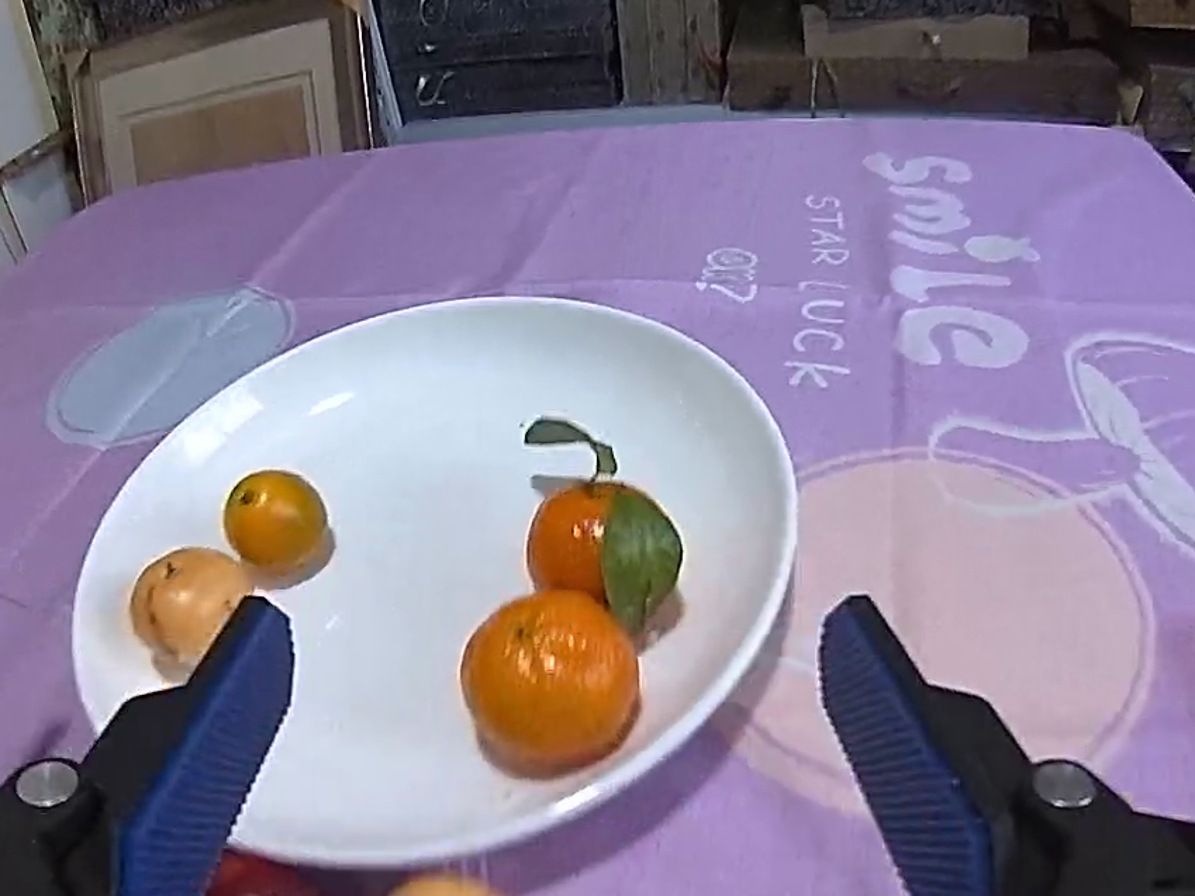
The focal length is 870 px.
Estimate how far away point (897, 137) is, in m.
0.563
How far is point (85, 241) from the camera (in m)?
0.681
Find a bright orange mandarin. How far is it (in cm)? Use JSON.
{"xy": [548, 673], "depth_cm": 21.2}
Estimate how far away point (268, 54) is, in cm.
128.7
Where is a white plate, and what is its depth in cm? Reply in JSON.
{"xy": [407, 412], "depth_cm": 37.1}
